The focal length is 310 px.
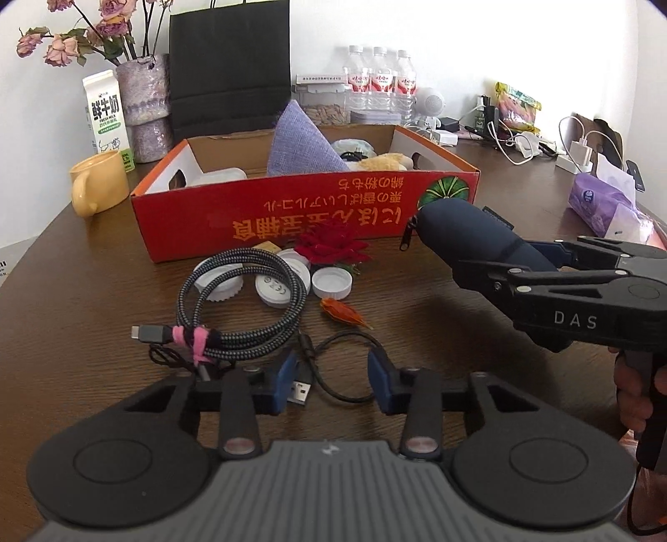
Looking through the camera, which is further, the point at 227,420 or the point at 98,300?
the point at 98,300

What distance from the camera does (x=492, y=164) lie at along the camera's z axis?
547 millimetres

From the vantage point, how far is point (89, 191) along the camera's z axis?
33.8 cm

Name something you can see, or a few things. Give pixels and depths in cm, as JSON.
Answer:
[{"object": "pouch", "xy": [471, 238], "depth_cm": 18.1}]

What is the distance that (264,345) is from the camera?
17.7 cm

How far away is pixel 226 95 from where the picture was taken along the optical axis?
0.527 m

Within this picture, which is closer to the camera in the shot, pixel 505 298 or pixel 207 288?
pixel 505 298

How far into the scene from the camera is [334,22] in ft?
1.814

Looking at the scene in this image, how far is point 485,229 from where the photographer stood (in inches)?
7.15

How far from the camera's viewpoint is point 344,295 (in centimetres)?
22.8

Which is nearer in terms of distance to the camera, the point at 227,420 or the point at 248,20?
the point at 227,420

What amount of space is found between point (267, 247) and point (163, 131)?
511 mm

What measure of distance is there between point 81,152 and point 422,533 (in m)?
0.932

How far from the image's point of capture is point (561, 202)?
1.393 ft

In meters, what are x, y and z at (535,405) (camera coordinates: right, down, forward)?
(0.057, 0.035, 0.068)

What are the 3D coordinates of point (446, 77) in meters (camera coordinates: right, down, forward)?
(0.315, -0.551, 0.685)

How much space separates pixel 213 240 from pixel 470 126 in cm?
82.5

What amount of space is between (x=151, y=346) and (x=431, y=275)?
0.218 metres
